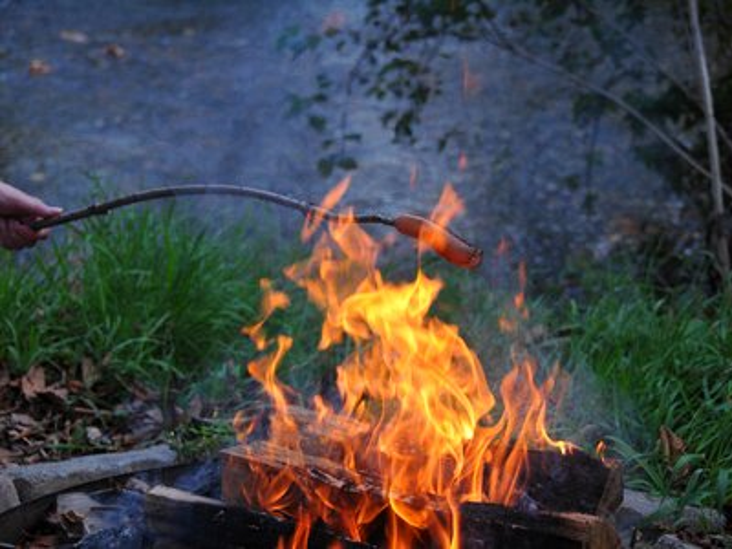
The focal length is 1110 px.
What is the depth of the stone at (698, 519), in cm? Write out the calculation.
Edges: (677, 519), (726, 524)
Real span: about 14.7 cm
Span in the image = sqrt((726 - 677)^2 + (524 - 519)^2) = 49 px
Distance from the camera = focal length * real span / span in the image = 1110 * 14.7 / 49 = 333.0 cm
